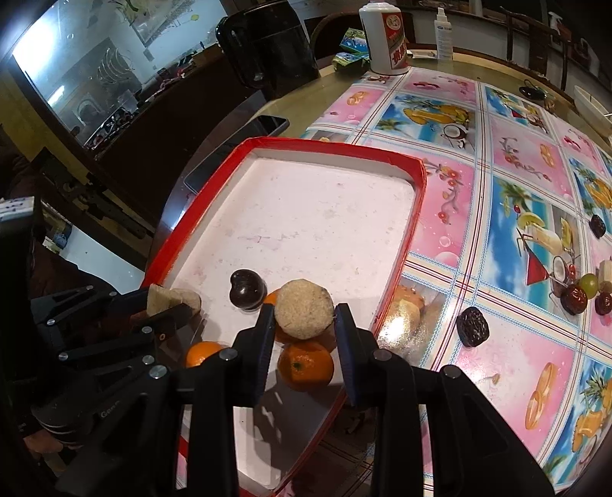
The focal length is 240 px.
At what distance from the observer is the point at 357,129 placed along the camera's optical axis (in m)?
0.257

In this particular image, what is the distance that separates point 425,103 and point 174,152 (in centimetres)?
113.4

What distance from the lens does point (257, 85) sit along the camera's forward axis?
0.405m

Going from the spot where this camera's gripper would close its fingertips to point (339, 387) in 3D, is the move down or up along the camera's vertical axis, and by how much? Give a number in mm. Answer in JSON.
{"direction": "down", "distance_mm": 53}

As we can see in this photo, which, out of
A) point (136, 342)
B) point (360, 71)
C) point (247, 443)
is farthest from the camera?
point (360, 71)

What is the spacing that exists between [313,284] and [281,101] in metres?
0.388

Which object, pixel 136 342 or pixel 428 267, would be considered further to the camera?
pixel 428 267

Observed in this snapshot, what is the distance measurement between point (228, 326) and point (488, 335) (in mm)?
193

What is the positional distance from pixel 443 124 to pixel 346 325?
281 millimetres

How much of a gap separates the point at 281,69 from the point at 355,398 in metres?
0.557

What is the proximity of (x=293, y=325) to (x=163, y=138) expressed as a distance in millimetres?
1186

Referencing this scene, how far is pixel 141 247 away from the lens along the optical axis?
1097 millimetres

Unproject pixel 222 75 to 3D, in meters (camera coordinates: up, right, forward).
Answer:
(0.939, -0.432, 0.942)

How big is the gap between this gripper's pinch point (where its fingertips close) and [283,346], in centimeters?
4.4

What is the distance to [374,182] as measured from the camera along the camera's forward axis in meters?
0.205

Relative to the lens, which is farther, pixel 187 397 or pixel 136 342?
pixel 136 342

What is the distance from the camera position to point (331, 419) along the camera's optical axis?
4.18 inches

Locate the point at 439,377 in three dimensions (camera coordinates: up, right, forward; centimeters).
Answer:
(-4.4, 4.7, 6.3)

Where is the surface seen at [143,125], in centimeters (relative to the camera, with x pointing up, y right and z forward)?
(57.6, -73.0, 77.6)

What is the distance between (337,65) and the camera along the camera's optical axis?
1.279ft

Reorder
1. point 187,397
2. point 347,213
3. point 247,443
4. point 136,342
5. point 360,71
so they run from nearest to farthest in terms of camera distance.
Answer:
point 187,397, point 136,342, point 247,443, point 347,213, point 360,71

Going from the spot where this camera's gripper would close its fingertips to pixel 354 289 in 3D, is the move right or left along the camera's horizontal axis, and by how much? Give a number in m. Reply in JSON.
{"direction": "right", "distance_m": 0.035}

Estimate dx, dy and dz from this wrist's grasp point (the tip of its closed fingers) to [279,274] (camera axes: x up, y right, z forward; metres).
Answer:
(0.018, -0.020, 0.058)

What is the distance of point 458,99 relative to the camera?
248mm

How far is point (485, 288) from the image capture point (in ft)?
0.446

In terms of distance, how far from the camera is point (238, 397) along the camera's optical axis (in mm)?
64

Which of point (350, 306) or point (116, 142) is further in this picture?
point (116, 142)
